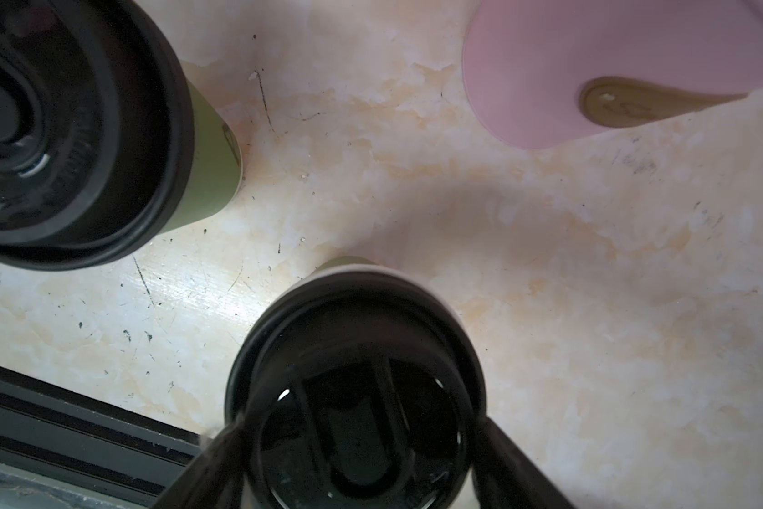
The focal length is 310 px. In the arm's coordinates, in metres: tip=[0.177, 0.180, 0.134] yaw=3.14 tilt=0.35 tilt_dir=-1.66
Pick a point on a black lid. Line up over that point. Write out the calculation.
Black lid: at (63, 107)
Where the gripper would land: (349, 311)
Error right in the picture ≈ -0.077 m
Error up in the picture ≈ 0.089 m
Picture right, in the arm's axes = (cos(yaw), sin(yaw)) = (cos(3.14), sin(3.14)) = (-1.000, 0.002)
Picture up, in the arm's axes = (-sin(yaw), cos(yaw)) = (-0.002, -1.000)
Move = error right × picture right + error up × picture up = -0.077 × (-1.000, 0.002) + 0.089 × (-0.002, -1.000) = (0.077, -0.089) m
Goal = tip + move = (0.177, 0.180) + (0.077, -0.089) = (0.254, 0.091) m
Length of the move = √(0.077² + (-0.089)²) = 0.118 m
Lined up already (within 0.02 m)? 0.118 ≥ 0.02, so no
